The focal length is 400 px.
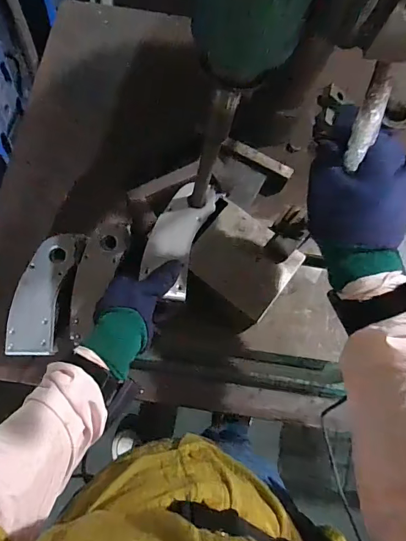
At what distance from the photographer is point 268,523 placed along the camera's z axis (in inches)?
14.53

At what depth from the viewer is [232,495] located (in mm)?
375

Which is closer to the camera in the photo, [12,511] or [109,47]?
[12,511]

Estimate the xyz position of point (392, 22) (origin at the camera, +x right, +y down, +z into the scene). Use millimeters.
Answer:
(110, -147, 243)

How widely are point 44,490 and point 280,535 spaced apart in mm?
218

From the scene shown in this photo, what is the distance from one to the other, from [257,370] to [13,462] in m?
0.367

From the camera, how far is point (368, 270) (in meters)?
0.377

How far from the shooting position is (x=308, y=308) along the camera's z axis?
604 millimetres

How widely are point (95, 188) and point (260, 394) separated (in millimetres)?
442

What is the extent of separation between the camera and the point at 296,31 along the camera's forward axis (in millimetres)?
265

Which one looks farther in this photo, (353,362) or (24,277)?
(24,277)

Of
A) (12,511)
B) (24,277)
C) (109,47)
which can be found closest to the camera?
(12,511)

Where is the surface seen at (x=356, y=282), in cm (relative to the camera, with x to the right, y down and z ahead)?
(13.3, 1.0, 37.0)

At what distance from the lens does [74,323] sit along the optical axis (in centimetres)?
55.8

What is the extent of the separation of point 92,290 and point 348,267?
354 mm

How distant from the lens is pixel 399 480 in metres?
0.334

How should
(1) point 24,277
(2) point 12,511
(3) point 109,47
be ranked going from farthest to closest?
(3) point 109,47
(1) point 24,277
(2) point 12,511

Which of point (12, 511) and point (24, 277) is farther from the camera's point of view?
point (24, 277)

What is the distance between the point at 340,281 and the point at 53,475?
0.326 meters

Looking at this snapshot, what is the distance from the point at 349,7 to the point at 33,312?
49.4cm

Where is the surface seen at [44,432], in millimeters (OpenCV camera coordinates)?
(-149, 150, 359)

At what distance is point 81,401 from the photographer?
1.270 feet

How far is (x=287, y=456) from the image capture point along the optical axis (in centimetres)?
125.5
